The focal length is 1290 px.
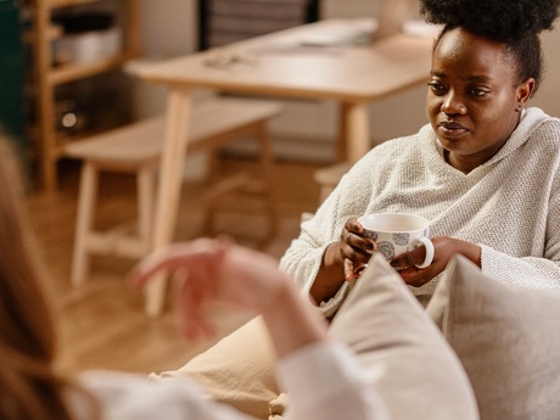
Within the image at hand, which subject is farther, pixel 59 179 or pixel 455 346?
pixel 59 179

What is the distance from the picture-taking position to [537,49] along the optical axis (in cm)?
211

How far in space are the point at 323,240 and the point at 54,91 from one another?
3807 mm

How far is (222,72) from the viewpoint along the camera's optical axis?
378 centimetres

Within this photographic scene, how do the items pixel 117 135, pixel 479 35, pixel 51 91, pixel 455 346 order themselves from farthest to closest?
pixel 51 91, pixel 117 135, pixel 479 35, pixel 455 346

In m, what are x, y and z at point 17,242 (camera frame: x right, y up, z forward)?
(-0.20, -0.03, 0.97)

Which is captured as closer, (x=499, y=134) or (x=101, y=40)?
(x=499, y=134)

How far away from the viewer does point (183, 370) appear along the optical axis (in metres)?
2.04

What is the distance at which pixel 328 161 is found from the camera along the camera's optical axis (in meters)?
5.76

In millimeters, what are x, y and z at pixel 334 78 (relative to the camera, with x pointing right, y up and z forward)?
(156, 379, 3727)

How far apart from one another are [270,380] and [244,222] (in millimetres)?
2895

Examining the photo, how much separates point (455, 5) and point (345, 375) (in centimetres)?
106

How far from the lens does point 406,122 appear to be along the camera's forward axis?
5581 millimetres

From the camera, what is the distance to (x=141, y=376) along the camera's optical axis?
3.30m

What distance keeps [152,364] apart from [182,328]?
2355 millimetres

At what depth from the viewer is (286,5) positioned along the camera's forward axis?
565cm

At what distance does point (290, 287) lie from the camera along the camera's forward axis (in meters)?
1.12

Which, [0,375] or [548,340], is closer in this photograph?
[0,375]

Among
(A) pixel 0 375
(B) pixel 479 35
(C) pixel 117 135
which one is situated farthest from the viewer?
(C) pixel 117 135

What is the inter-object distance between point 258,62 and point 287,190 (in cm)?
138

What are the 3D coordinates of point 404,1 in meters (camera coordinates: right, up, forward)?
(0.44, 0.73, 4.58)

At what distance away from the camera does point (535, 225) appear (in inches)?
79.2

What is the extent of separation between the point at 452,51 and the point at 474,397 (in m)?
0.78
